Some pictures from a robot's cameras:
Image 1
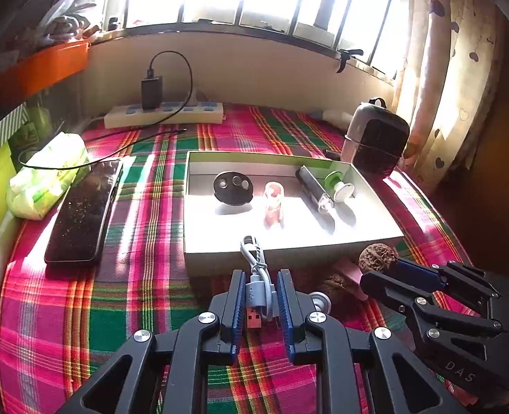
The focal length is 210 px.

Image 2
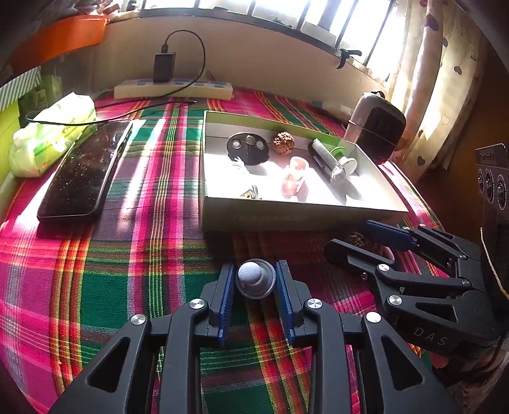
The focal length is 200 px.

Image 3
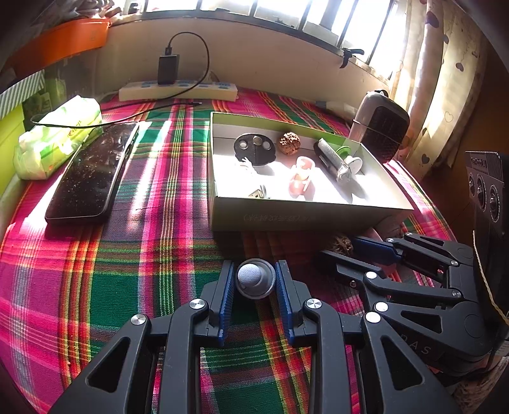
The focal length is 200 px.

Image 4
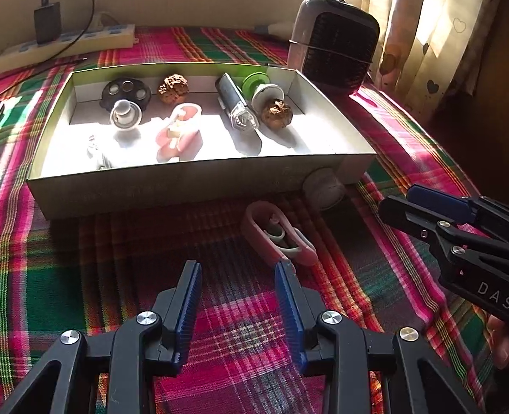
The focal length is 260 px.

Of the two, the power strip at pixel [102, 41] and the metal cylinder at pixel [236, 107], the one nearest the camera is the metal cylinder.
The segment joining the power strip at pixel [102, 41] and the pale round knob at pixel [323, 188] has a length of 383 millimetres.
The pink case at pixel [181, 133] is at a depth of 183 millimetres.
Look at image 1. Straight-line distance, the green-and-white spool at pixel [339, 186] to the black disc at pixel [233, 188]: 141 millimetres.
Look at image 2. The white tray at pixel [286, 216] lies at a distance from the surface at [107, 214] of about 144 millimetres.
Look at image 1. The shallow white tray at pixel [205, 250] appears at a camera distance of 151 millimetres.
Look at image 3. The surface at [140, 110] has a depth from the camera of 260 millimetres.
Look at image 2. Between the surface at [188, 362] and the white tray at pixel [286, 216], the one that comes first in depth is the surface at [188, 362].
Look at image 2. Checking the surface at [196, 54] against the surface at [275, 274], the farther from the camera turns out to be the surface at [196, 54].
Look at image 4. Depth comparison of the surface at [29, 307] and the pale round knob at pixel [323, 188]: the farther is the pale round knob at pixel [323, 188].
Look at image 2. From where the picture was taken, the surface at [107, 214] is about 126 millimetres away.
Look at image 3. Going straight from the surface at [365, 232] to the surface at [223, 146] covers 186 millimetres.
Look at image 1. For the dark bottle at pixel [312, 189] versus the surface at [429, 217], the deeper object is the surface at [429, 217].
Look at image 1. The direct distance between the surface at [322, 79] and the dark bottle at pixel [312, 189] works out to 444 millimetres.
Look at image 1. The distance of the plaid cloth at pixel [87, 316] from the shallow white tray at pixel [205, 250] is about 125 millimetres.
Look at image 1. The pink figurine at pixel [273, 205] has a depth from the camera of 233 millimetres.
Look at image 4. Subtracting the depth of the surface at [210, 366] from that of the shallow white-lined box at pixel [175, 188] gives 38 millimetres.
